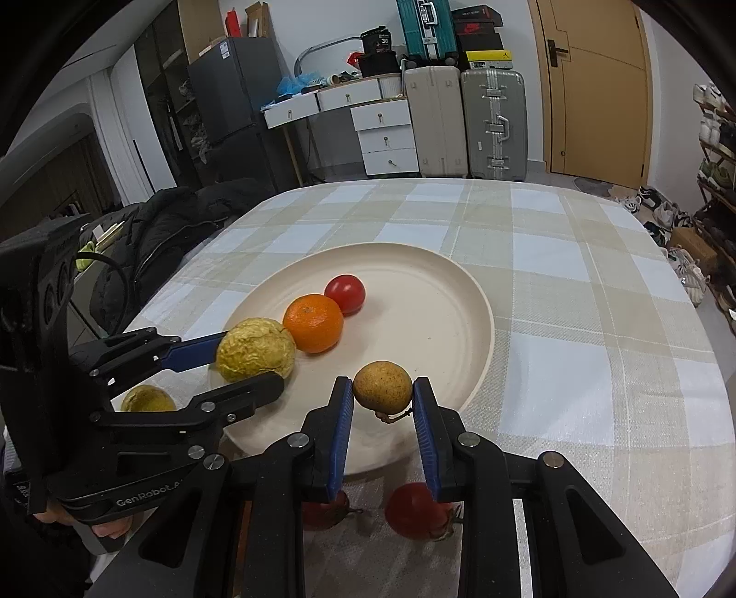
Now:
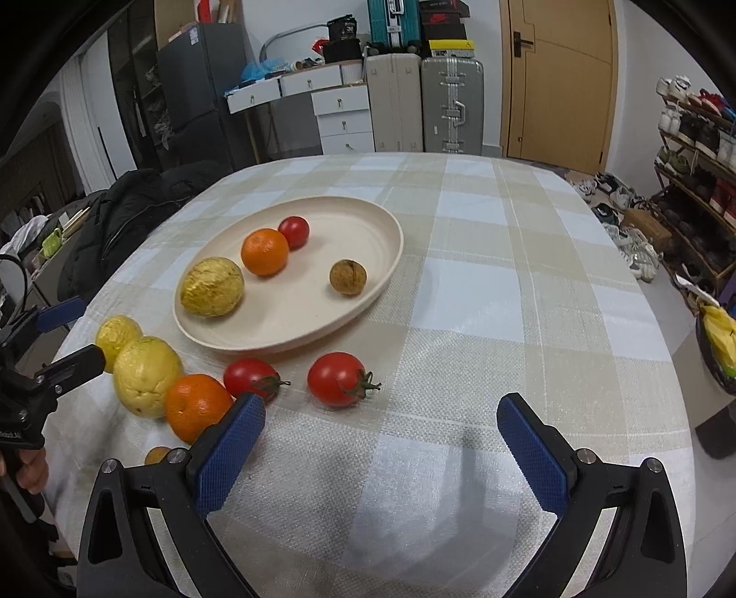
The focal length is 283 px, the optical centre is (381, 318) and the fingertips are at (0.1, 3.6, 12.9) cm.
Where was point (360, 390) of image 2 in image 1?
[450, 527]
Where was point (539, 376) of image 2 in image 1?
[624, 482]
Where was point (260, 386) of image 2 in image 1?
[329, 516]
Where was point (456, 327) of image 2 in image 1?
[546, 431]
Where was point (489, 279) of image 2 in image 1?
[579, 362]
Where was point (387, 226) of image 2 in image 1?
[464, 289]
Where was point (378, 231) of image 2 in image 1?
[454, 295]
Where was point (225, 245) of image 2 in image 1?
[267, 300]
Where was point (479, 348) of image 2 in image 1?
[568, 457]
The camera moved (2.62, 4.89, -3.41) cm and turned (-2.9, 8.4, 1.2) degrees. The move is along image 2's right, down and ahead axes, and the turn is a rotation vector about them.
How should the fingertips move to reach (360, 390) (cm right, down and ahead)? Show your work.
In image 1: (450, 527)
Lens distortion: too large to triangulate
Estimated depth ≈ 13.3 cm
Right of the camera = (x - centre x) × depth / focal length = (360 - 381) × 13.3 / 283 = -1.0 cm
Down from the camera = (y - centre y) × depth / focal length = (390 - 318) × 13.3 / 283 = 3.4 cm
From the fingertips = (right, down, depth) - fingertips = (-1.0, 3.4, 13.3) - (0.1, 3.6, 12.9) = (-1.1, -0.2, 0.4) cm
Between the fingers? yes
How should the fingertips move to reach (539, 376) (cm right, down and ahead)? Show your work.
In image 1: (624, 482)
Lens distortion: too large to triangulate
Estimated depth ≈ 14.6 cm
Right of the camera ≈ 9.4 cm
Down from the camera ≈ 3.5 cm
From the fingertips = (right, down, depth) - fingertips = (9.4, 3.5, 14.6) - (0.1, 3.6, 12.9) = (9.3, -0.1, 1.7) cm
Between the fingers? no
